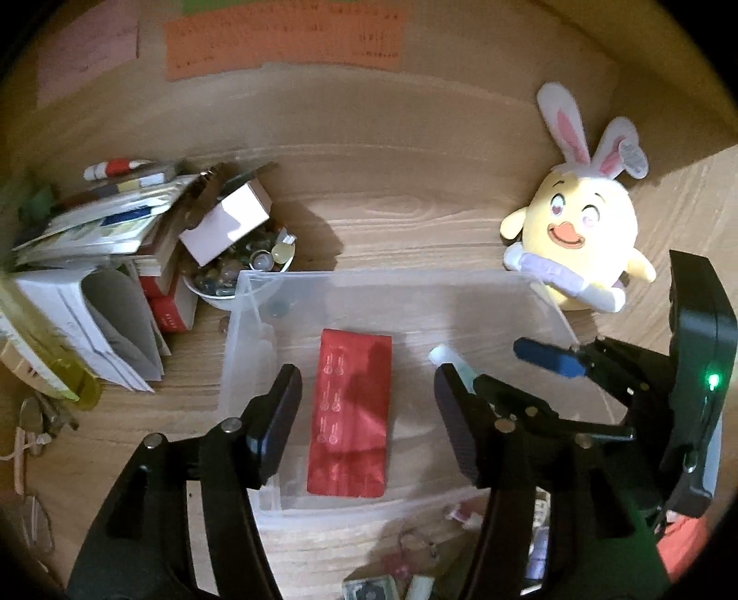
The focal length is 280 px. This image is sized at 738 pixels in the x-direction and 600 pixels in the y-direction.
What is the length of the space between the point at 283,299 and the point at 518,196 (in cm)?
32.8

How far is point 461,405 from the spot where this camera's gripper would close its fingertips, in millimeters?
55

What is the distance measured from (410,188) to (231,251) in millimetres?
198

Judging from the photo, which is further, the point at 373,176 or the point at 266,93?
the point at 373,176

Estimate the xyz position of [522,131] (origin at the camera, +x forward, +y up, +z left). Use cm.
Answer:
(25.8, 19.8, -18.3)

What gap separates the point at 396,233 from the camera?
0.336 meters

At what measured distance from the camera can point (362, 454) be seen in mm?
177

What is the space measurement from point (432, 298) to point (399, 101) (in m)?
0.187

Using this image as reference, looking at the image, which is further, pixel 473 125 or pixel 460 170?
pixel 460 170

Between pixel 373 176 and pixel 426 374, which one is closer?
pixel 426 374

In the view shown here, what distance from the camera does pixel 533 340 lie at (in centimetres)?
17.9

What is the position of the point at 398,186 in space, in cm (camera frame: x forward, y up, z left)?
(29.0, 12.1, -3.2)

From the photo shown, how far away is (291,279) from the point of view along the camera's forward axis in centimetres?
19.5

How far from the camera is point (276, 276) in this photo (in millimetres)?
192

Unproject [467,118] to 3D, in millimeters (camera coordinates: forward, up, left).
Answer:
(241, 189, -104)

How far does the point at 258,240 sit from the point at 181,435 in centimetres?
18.2

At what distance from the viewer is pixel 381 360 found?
210mm

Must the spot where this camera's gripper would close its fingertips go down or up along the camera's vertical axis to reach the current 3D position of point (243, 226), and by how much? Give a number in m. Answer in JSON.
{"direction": "up", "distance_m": 0.090}

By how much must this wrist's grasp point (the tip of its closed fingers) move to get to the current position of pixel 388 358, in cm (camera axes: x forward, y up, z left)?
(8.2, -1.1, -1.5)

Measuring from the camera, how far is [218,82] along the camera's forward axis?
162mm

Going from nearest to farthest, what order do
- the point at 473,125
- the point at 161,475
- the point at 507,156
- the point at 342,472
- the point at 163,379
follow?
the point at 161,475 → the point at 342,472 → the point at 163,379 → the point at 473,125 → the point at 507,156

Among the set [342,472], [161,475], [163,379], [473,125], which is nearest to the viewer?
[161,475]

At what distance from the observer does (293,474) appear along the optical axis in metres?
0.168

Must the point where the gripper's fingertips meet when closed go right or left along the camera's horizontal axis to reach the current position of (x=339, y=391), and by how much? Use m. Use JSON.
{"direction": "left", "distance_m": 0.021}

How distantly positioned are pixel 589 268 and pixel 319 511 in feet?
1.099

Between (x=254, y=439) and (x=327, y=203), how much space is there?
0.845 ft

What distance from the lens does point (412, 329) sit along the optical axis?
0.874ft
